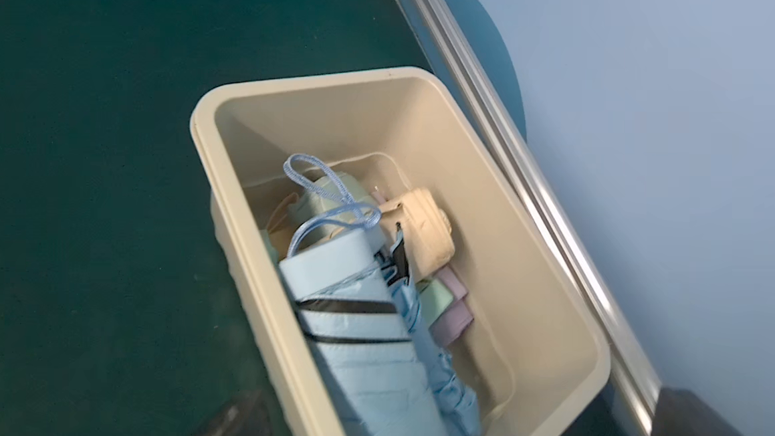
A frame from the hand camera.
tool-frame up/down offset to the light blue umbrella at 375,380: Down 0.137 metres
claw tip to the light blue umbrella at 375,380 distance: 0.193 metres
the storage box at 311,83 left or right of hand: Left
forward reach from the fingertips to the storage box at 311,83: 0.277 metres
